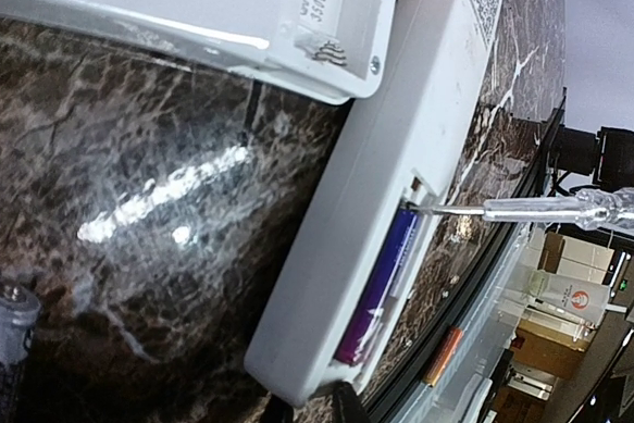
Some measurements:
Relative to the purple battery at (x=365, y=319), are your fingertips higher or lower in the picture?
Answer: lower
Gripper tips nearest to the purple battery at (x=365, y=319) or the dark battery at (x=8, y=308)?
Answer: purple battery
